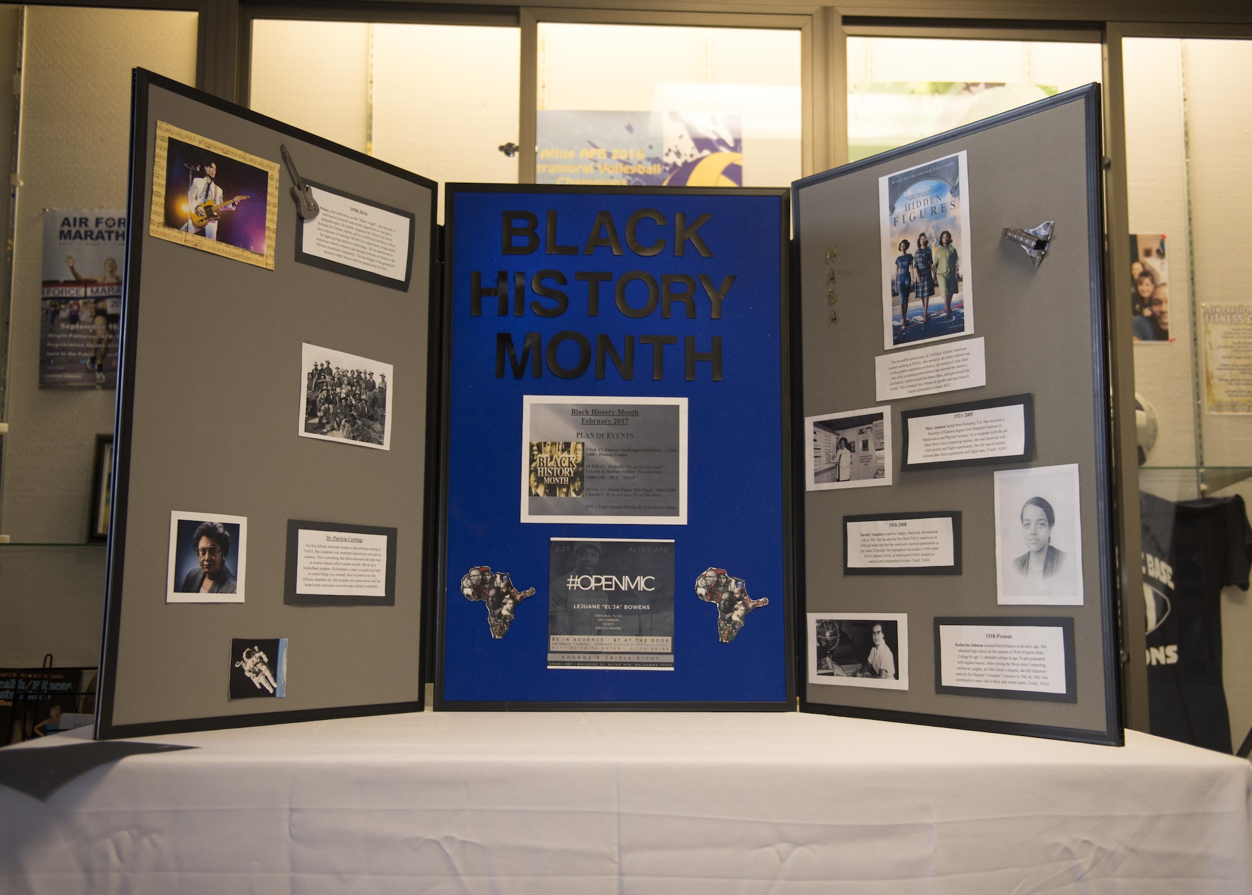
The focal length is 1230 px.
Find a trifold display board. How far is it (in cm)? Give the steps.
Position in the image: (616, 439)
Edges: (120, 431), (1104, 439)
Size in the image = √((1104 − 120)² + (439 − 431)²) = 984 px
Real size ≈ 148.2 cm
Depth = focal length × real size / size in the image = 1230 × 148.2 / 984 = 185.2 cm
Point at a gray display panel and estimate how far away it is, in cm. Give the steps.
Position in the image: (258, 446)
Edges: (253, 722), (273, 121)
Size in the image = √((273 − 253)² + (722 − 121)²) = 601 px
Real size ≈ 85.2 cm
Depth = focal length × real size / size in the image = 1230 × 85.2 / 601 = 174.4 cm
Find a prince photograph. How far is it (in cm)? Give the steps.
Position in the image: (213, 197)
Edges: (156, 148), (273, 247)
Size in the image = √((273 − 156)² + (247 − 148)²) = 153 px
Real size ≈ 21.6 cm
Depth = focal length × real size / size in the image = 1230 × 21.6 / 153 = 173.6 cm
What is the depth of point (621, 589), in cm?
188.4
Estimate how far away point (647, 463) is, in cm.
190.9
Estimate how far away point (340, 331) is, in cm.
183.4
